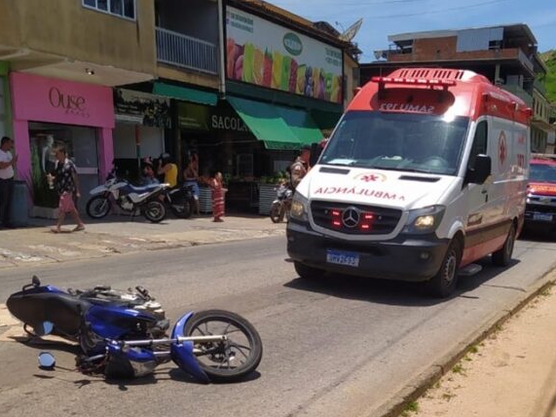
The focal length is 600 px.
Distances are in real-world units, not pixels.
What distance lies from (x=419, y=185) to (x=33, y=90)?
450 inches

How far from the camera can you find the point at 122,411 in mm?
3854

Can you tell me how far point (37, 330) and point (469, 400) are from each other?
11.2 feet

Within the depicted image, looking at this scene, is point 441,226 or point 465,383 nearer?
point 465,383

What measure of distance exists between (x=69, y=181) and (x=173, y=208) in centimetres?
530

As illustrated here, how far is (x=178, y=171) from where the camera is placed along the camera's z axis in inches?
840

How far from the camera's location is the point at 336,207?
7.18 meters

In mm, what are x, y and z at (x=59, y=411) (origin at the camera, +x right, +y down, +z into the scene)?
(-1402, 1305, 3792)

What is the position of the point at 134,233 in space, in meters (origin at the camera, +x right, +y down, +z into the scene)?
(-3.21, 0.56, 13.30)

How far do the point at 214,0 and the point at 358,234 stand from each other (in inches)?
621

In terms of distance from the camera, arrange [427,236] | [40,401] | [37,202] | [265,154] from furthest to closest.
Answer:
[265,154] > [37,202] > [427,236] > [40,401]

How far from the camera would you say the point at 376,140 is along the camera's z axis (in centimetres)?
807

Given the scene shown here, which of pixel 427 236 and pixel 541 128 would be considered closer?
pixel 427 236

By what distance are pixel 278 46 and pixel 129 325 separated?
70.6 feet

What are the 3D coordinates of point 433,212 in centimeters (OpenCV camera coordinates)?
(178, 5, 693)

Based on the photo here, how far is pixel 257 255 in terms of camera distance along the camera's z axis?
11045 mm

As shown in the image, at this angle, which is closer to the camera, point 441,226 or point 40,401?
point 40,401

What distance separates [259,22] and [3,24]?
1224cm

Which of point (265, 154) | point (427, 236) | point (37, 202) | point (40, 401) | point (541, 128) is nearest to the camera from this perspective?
point (40, 401)

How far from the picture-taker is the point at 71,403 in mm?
3921

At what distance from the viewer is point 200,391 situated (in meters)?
4.33

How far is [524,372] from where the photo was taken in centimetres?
506

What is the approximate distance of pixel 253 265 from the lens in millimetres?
9794
